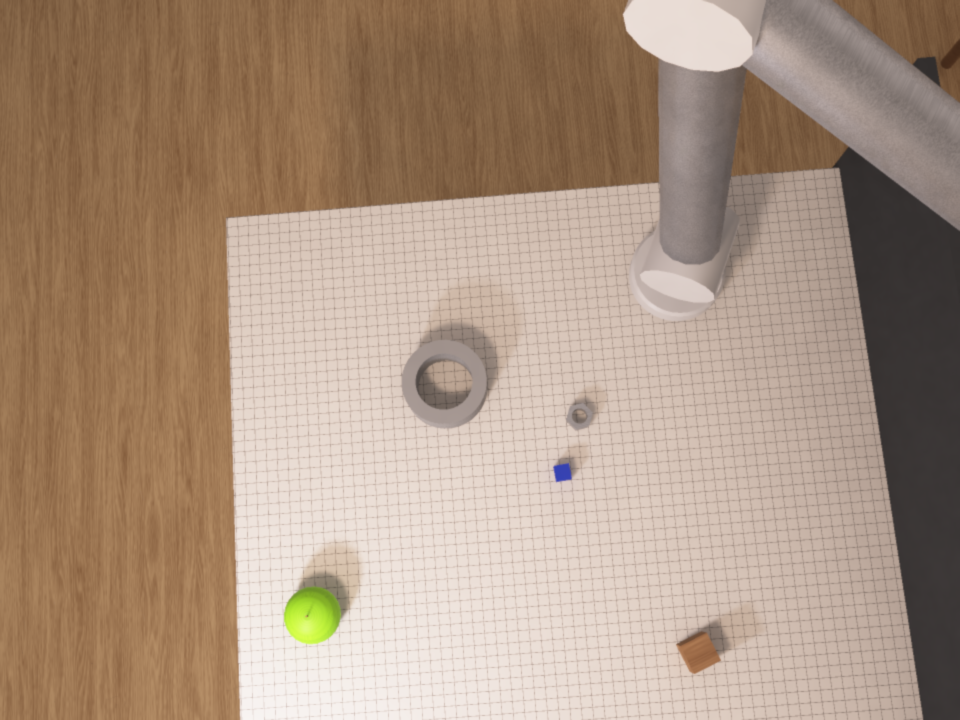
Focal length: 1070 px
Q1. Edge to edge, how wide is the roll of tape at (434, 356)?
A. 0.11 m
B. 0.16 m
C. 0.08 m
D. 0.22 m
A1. A

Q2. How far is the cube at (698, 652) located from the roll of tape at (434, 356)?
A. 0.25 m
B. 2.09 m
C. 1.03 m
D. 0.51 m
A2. D

